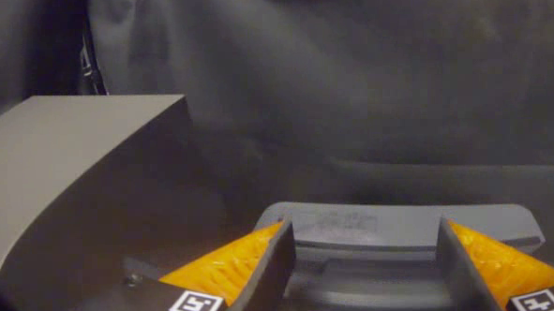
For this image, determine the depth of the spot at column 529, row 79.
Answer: 0.310m
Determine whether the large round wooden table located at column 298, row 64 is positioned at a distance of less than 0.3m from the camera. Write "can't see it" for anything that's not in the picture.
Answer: can't see it
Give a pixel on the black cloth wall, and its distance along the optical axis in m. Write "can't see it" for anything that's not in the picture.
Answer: column 425, row 69, 0.370m
